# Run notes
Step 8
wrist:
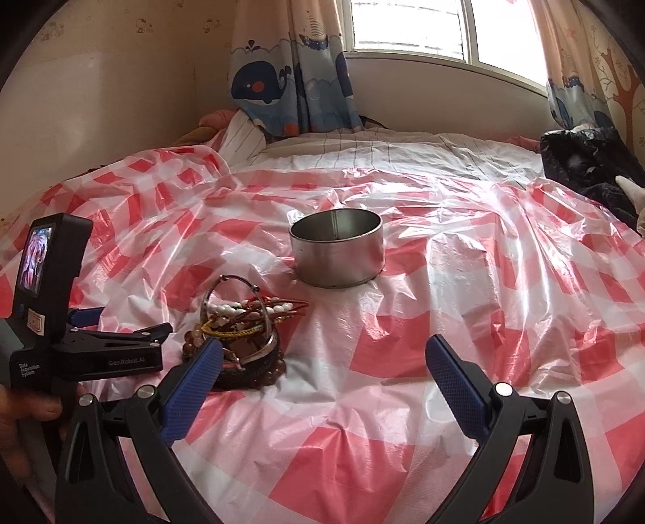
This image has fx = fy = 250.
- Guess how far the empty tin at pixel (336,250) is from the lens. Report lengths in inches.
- 8.6 inches from the camera.
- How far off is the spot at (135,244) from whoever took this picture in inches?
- The spot at (135,244) sits about 12.6 inches away.
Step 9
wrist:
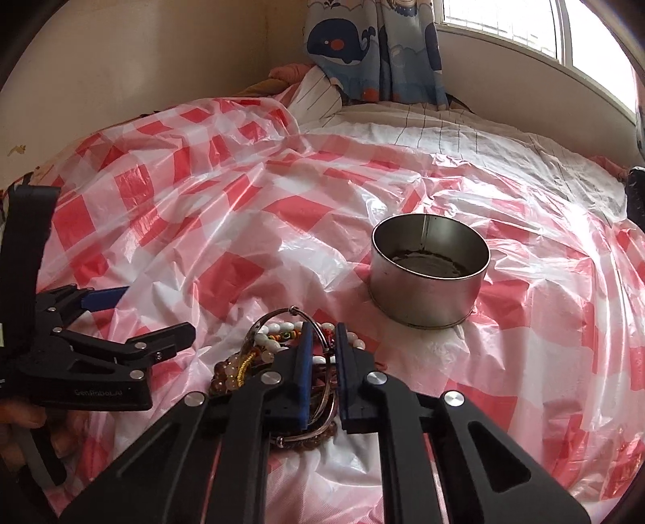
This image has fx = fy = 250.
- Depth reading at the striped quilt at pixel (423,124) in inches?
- Somewhere near 23.9 inches.
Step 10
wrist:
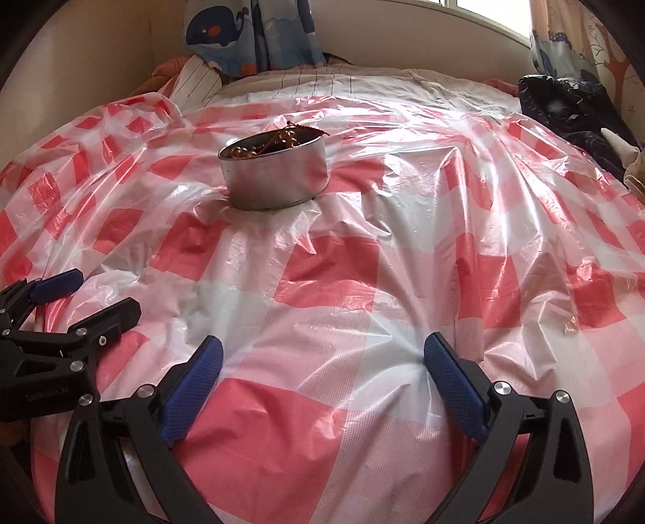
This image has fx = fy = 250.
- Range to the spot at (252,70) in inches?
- Maybe 26.6 inches.
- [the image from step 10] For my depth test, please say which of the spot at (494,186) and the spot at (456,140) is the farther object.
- The spot at (456,140), I'd say.
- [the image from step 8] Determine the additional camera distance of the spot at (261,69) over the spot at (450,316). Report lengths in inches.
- That's about 23.0 inches.
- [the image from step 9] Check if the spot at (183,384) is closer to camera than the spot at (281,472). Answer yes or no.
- No
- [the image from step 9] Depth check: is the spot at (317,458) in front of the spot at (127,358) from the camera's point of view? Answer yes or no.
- No
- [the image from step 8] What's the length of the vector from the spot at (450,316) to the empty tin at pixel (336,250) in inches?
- It's about 4.5 inches.
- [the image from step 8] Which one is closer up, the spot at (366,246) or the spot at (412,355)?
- the spot at (412,355)
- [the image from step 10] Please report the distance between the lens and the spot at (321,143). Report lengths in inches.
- 7.4 inches from the camera.
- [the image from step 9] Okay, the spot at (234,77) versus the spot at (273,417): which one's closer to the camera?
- The nearer one is the spot at (273,417).
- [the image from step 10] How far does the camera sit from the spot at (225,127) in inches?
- About 11.2 inches from the camera.
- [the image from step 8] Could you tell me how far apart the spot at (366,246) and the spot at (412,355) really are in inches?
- The distance is about 4.2 inches.
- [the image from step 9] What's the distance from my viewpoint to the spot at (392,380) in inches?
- 3.0 inches, roughly.
